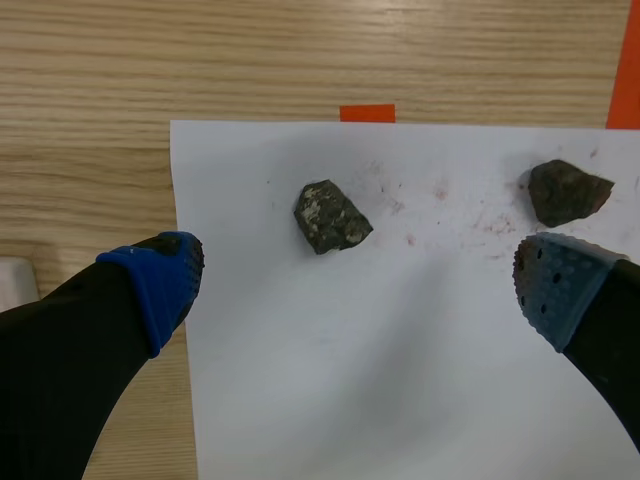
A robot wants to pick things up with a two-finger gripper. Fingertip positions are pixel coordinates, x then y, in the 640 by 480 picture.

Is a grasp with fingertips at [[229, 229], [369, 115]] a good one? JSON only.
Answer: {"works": false, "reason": "slips"}

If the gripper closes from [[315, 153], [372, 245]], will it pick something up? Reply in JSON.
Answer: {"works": true}

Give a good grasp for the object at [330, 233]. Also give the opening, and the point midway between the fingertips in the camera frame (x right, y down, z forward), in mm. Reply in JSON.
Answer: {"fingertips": [[298, 253], [363, 184]], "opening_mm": 35, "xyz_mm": [2, -10, 146]}

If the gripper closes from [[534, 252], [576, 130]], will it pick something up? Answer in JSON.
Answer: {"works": true}

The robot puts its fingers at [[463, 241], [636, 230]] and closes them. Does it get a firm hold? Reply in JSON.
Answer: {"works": false, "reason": "slips"}

